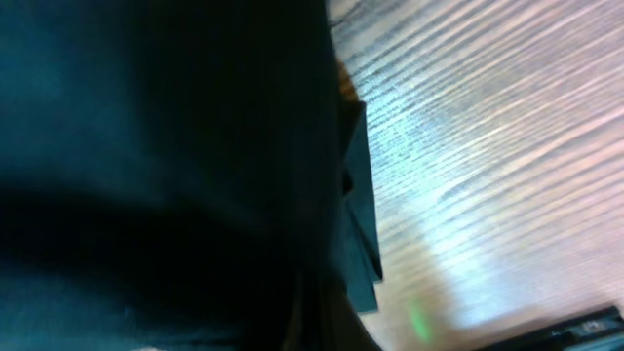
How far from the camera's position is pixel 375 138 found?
13.0cm

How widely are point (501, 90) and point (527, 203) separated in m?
0.074

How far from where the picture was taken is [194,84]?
0.355ft

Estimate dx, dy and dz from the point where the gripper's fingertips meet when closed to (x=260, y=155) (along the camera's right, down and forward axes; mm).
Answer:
(-19, -42, 30)

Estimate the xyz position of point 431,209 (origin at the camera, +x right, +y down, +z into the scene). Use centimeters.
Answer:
(6.1, 1.8, 15.9)

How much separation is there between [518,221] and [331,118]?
0.412ft

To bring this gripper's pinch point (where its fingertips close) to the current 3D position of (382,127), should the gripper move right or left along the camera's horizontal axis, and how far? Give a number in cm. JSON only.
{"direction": "right", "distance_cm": 3.0}

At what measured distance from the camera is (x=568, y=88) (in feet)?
0.405

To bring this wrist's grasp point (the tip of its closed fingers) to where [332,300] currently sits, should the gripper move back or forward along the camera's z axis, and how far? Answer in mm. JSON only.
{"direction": "back", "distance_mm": 23}

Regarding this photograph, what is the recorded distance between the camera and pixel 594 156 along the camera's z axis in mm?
147

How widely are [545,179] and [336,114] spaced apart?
113mm

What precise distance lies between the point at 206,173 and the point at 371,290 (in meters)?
0.128

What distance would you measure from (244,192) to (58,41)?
7.9 centimetres

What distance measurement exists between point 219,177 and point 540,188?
6.10 inches

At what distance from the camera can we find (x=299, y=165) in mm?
129

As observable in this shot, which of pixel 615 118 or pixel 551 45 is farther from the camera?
pixel 615 118

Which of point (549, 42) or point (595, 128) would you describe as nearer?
point (549, 42)

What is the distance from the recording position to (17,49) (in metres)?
0.097

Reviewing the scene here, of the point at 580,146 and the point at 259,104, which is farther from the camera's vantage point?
the point at 580,146

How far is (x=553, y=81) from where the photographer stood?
0.397 feet

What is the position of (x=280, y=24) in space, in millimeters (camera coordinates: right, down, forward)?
(-9, -47, 99)

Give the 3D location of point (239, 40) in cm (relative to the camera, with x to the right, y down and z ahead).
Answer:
(-2.2, -4.3, 10.1)

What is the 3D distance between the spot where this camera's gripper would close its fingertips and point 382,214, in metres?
0.074

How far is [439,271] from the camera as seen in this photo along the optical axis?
0.633ft

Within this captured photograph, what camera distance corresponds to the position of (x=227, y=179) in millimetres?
129
